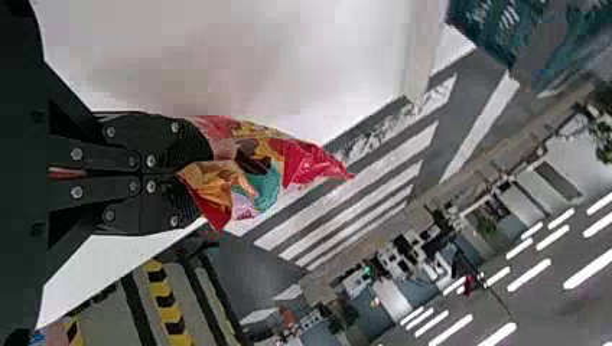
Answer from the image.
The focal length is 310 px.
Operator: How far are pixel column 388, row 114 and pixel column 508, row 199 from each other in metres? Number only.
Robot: 13.79
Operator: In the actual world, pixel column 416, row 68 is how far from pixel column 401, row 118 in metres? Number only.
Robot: 2.26
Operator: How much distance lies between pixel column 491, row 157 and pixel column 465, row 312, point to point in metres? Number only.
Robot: 4.40
